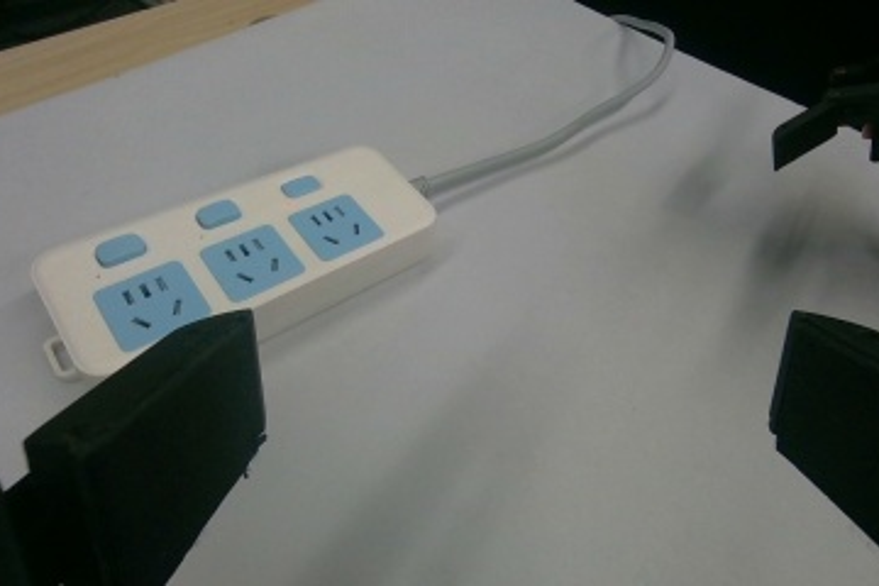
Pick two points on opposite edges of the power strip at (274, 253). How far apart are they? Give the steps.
Actual size: about 16.4 cm
Opposite edges: (58, 328), (425, 202)
Size in pixels = sqrt((425 - 58)^2 + (328 - 202)^2) = 388 px
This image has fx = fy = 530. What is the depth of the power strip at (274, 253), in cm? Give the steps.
Depth = focal length * actual size / size in pixels = 530 * 16.4 / 388 = 22.4 cm
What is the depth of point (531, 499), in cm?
22.0
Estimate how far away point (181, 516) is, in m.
0.067
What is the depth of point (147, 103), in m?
0.327
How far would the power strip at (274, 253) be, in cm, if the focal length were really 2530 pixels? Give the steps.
Depth = focal length * actual size / size in pixels = 2530 * 16.4 / 388 = 106.9 cm
